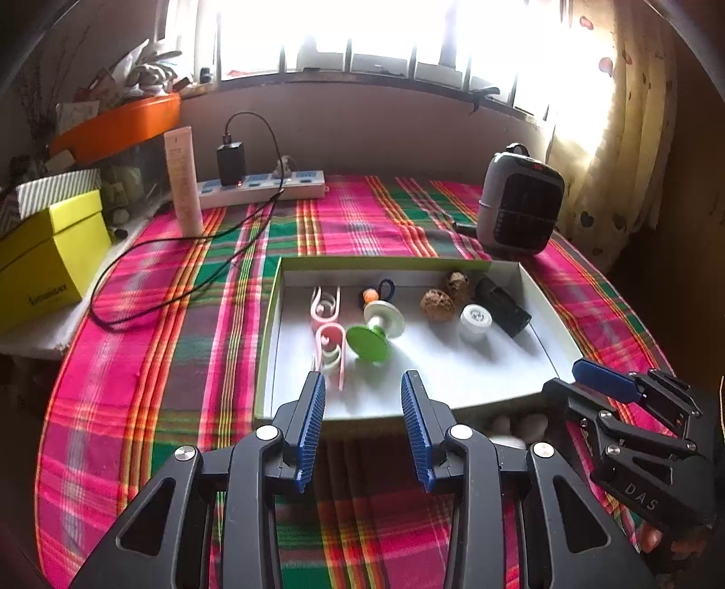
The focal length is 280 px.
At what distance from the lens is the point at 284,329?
217 millimetres

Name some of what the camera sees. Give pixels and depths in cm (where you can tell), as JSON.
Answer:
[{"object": "white cap", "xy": [475, 316], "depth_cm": 22.0}, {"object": "black case", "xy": [503, 306], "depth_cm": 23.1}, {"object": "green-and-white spool", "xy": [376, 330], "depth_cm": 18.3}, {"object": "blue cord", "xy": [383, 290]}]

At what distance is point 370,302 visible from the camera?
0.205 m

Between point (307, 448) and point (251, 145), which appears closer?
point (307, 448)

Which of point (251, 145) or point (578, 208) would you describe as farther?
point (578, 208)

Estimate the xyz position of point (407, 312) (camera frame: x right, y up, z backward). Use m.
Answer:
(0.039, -0.004, -0.241)

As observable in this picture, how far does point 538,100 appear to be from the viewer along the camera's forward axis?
0.490m

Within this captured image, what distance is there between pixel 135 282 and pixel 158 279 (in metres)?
0.036

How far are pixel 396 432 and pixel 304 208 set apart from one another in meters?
0.333

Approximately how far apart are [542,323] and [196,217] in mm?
412

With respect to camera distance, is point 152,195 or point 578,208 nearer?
point 152,195

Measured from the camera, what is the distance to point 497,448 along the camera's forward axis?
0.072 metres

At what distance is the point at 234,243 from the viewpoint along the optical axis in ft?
1.000

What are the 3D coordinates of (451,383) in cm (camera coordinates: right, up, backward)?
(6.6, -5.6, -19.4)

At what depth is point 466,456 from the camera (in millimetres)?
67

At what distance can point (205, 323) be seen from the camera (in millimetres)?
215

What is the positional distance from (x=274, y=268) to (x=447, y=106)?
0.545 metres

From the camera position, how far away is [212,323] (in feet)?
0.708
